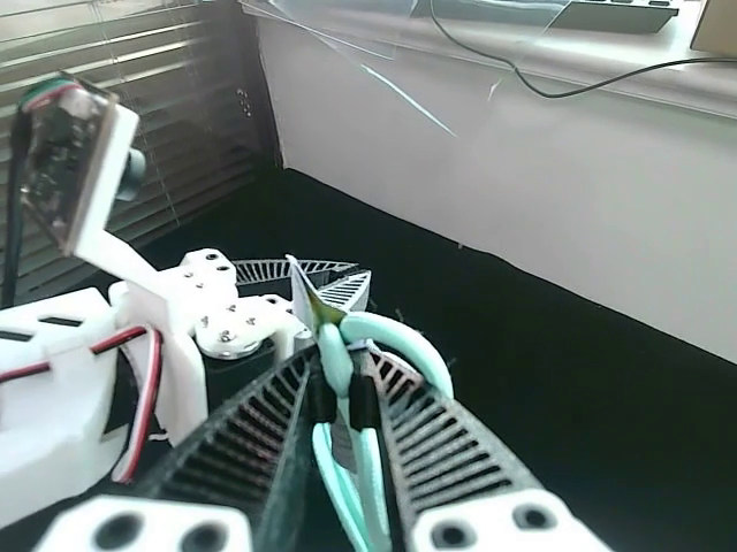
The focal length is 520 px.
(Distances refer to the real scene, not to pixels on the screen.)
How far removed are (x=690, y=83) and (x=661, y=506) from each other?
330 mm

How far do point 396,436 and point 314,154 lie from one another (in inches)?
30.39

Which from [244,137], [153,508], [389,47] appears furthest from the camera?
[244,137]

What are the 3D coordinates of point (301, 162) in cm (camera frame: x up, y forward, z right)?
(17.8, 87.3, -10.6)

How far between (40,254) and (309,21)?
1.455 feet

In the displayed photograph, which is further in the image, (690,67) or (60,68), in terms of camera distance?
(60,68)

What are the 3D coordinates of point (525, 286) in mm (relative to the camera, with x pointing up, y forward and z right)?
(-22, 638, 196)

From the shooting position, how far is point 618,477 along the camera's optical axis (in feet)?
1.430

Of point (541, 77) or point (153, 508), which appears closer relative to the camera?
point (153, 508)

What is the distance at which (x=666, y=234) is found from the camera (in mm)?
487

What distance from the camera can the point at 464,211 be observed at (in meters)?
0.665

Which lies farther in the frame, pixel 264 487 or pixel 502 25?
pixel 502 25

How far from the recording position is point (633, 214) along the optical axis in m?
0.499

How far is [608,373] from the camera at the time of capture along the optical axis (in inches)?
20.59

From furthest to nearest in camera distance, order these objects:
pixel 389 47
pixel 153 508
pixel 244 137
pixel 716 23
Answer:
1. pixel 244 137
2. pixel 389 47
3. pixel 716 23
4. pixel 153 508

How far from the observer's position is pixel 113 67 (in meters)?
0.621

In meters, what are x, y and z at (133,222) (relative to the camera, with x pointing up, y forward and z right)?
(0.065, 0.735, -0.324)

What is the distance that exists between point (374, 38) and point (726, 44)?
1.070 ft

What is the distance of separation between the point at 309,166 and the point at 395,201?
0.188m

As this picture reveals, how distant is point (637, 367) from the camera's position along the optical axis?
525mm

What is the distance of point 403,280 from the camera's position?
67.2cm

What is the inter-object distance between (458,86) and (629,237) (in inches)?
9.09

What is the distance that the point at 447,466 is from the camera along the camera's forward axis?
0.296 ft
